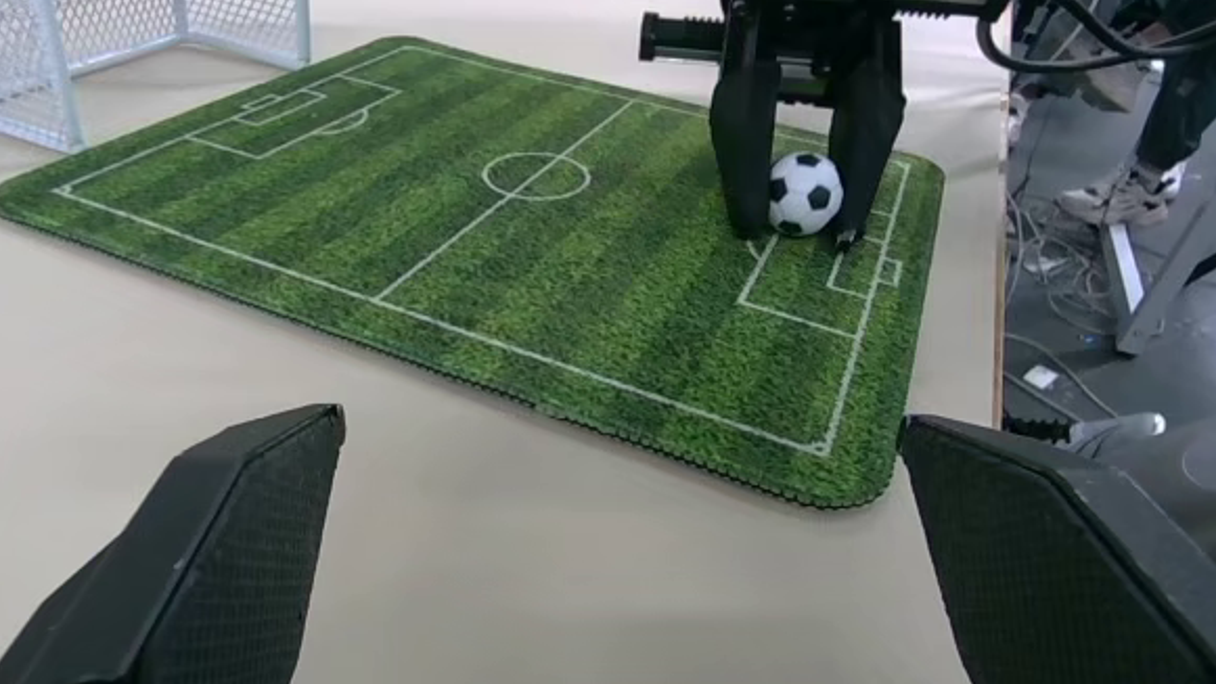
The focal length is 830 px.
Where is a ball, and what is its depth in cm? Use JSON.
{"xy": [804, 191], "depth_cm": 22.4}
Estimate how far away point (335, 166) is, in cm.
24.6
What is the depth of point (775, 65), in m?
0.235
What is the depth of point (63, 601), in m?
0.063
